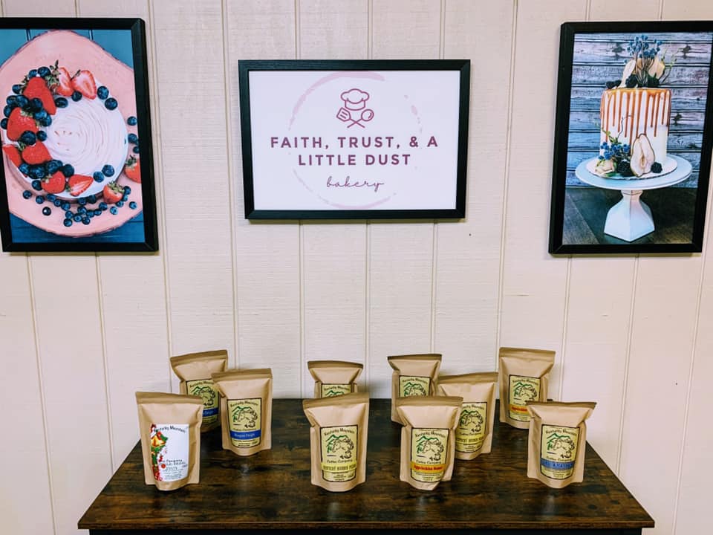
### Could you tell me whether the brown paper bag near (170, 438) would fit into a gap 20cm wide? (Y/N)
Y

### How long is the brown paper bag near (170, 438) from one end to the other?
~22cm

